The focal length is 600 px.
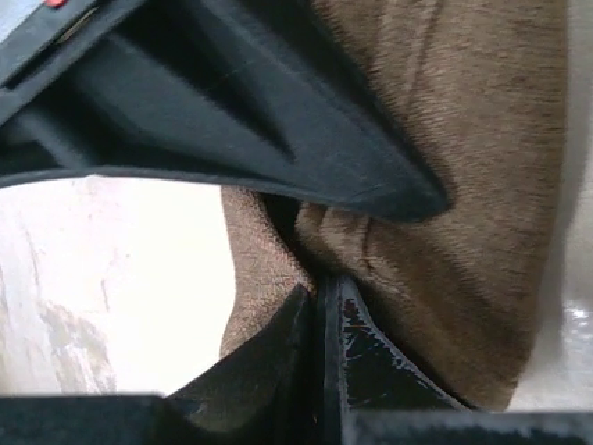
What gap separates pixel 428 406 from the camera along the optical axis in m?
0.079

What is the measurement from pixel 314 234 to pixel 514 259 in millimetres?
48

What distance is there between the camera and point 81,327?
34.6 cm

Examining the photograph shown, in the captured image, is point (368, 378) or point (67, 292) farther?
point (67, 292)

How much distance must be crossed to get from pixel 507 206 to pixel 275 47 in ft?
0.201

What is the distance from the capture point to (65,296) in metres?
0.348

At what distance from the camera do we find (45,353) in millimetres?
400

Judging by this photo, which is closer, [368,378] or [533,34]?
[368,378]

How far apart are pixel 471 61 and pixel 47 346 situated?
1.156 feet

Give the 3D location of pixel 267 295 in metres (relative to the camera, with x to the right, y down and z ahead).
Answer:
(-0.007, 0.019, 0.162)

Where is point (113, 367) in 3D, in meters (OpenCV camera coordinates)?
(-0.096, 0.077, 0.333)

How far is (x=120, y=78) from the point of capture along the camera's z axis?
0.410ft

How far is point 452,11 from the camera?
114 mm

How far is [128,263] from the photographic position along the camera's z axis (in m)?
0.285

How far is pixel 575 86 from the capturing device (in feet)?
0.395

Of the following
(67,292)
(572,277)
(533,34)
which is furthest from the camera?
(67,292)

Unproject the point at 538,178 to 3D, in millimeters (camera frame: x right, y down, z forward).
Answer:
(52, -9, 124)

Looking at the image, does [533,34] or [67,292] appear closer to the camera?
[533,34]

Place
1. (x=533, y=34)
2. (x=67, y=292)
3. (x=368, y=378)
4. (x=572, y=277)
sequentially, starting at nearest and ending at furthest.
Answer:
(x=368, y=378), (x=533, y=34), (x=572, y=277), (x=67, y=292)

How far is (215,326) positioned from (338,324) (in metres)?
0.139

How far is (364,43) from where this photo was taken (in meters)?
0.123

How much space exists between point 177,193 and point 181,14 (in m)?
0.130
